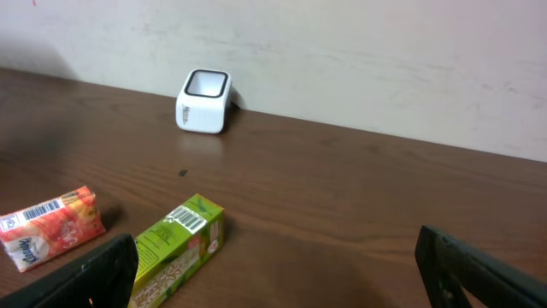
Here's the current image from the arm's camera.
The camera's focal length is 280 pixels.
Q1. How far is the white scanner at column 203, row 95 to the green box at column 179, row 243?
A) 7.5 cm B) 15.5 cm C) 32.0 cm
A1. C)

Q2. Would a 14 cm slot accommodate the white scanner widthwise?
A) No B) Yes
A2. B)

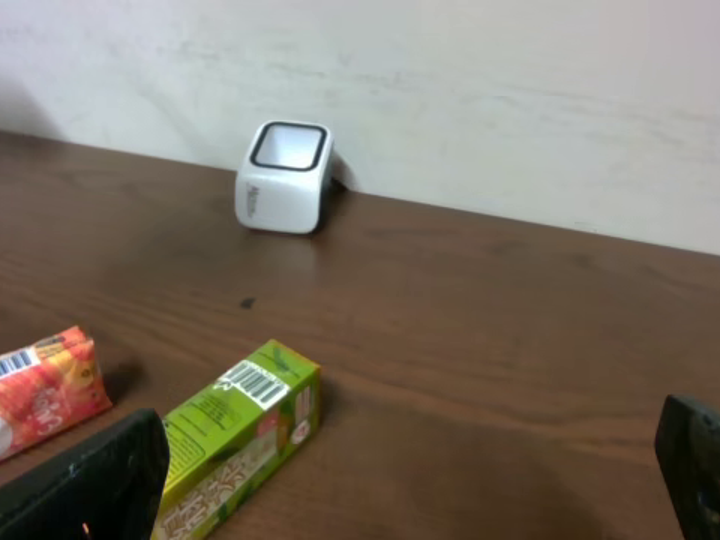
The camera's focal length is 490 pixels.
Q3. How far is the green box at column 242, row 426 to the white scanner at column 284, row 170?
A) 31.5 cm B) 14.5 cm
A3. A)

